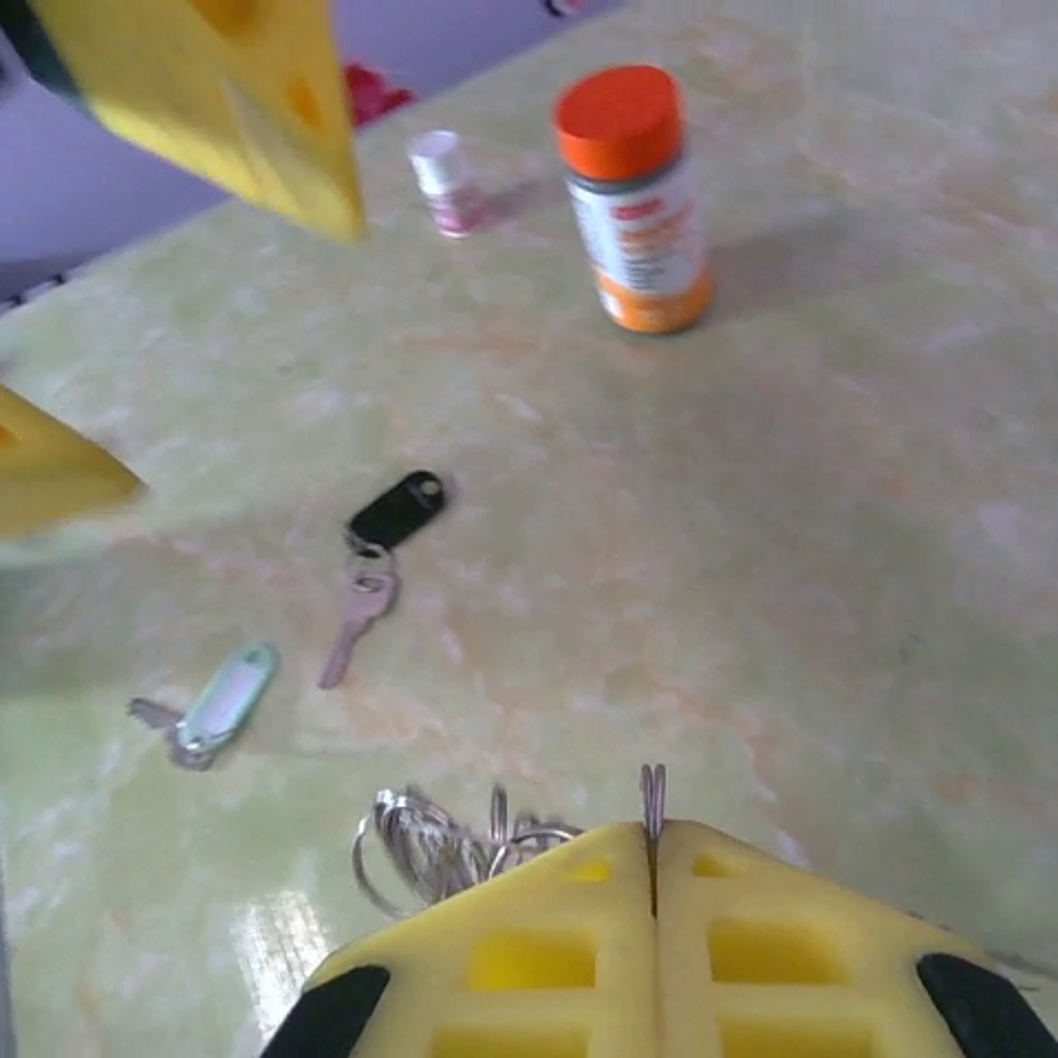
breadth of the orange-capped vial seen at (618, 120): 5.1 cm.
